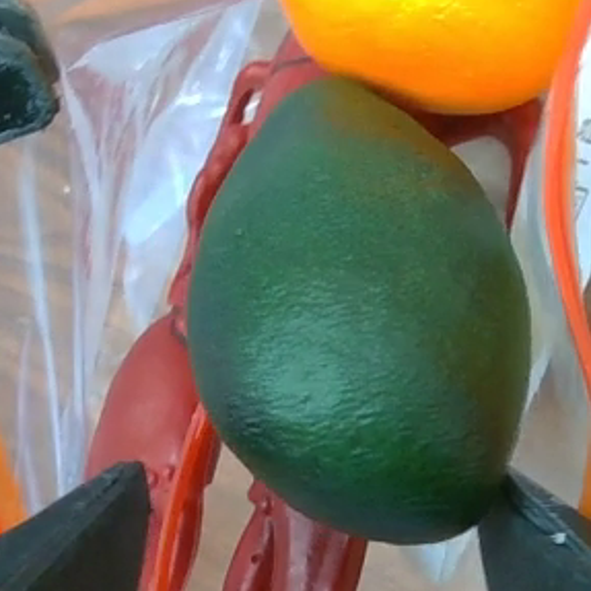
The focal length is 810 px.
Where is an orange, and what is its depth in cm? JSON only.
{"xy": [456, 50], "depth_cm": 14.6}
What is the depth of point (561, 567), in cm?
10.2
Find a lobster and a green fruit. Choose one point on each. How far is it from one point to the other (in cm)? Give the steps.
Lobster: at (295, 569), depth: about 16.1 cm
Green fruit: at (361, 332), depth: about 11.6 cm
Offset in the image plane: about 4.5 cm
Depth offset = 16.1 - 11.6 = 4.5 cm
Straight-line distance = sqrt(offset in the image plane^2 + depth offset^2) = sqrt(4.5^2 + 4.5^2) = 6.4 cm
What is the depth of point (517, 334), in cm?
12.7
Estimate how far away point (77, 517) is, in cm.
11.2
